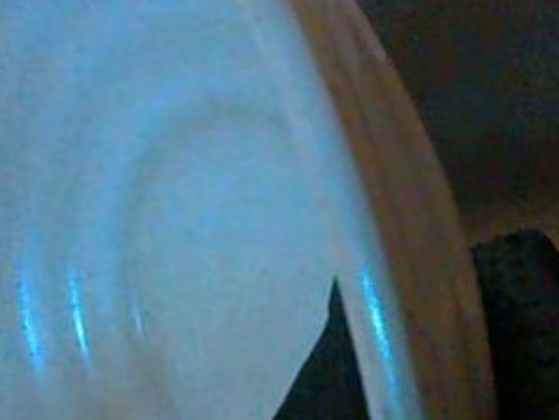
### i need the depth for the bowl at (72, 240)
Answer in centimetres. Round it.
About 16 cm.

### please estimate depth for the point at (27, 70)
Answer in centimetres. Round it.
About 15 cm.

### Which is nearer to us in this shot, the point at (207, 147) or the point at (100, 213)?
The point at (207, 147).

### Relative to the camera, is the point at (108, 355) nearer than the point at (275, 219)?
No.

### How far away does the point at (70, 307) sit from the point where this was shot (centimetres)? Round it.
About 17 cm.

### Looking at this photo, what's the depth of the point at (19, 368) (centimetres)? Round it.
About 17 cm.

